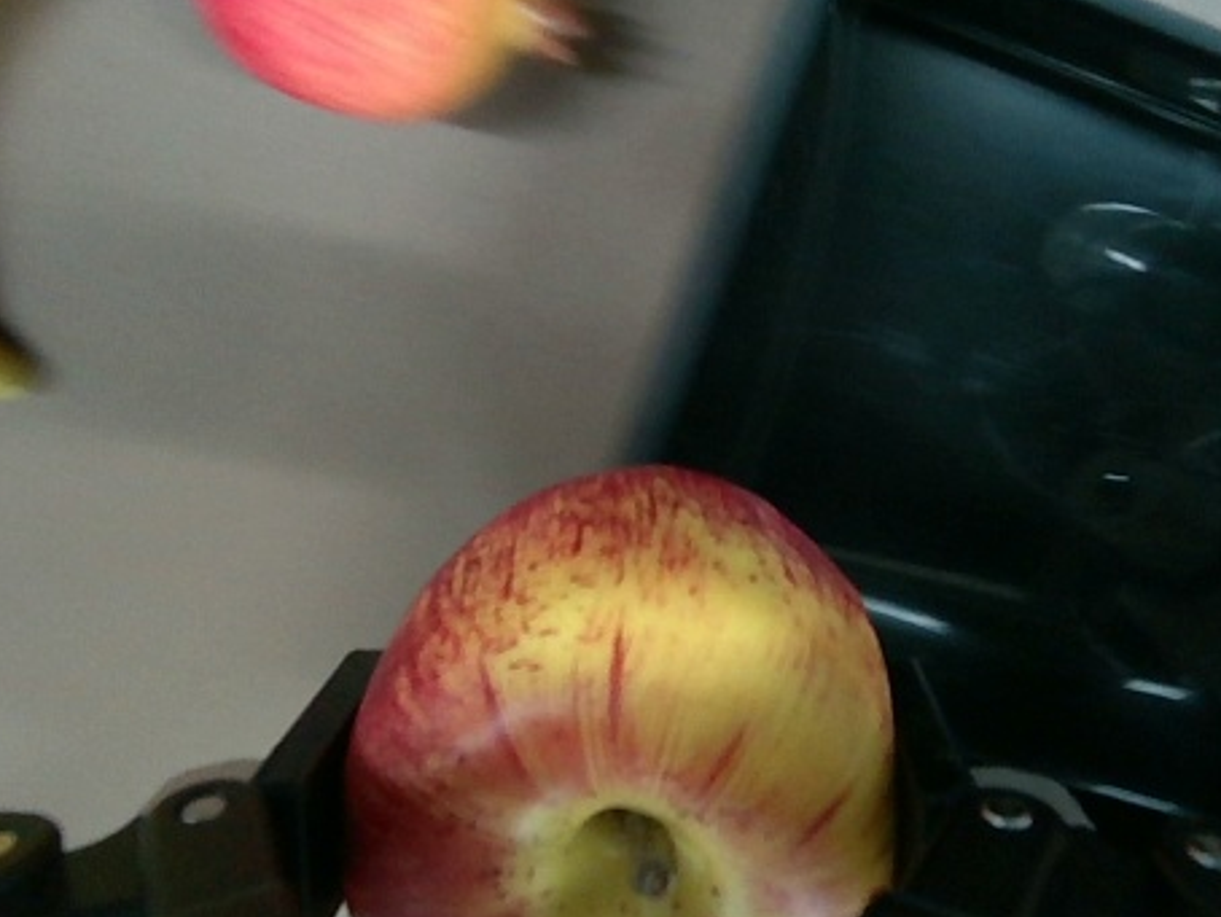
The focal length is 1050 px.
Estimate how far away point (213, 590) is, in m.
0.33
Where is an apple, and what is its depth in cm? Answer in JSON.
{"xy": [619, 754], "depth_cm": 12.0}
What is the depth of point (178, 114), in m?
0.28
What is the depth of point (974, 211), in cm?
29.6
